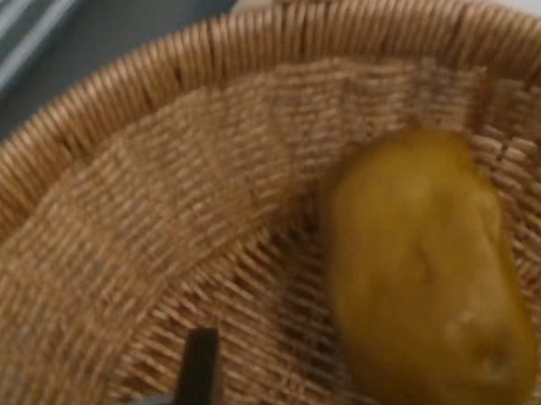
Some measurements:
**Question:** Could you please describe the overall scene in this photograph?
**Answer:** The photograph looks down into a woven brown wicker basket that holds a yellowish-brown potato on the right side. A dark object, possibly part of a gripper, protrudes from the bottom edge. A dark grey surface is visible beyond the rim at the upper left.

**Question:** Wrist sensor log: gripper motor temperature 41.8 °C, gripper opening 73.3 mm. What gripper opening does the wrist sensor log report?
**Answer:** The reported gripper opening is 73.3 mm.

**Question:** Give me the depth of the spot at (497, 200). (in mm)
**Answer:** 249 millimeters from the camera.

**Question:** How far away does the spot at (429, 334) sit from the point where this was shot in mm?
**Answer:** About 232 millimeters from the camera.

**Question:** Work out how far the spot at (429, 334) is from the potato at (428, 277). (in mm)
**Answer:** I'd say 16 millimeters.

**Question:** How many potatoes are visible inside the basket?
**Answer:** One potato.

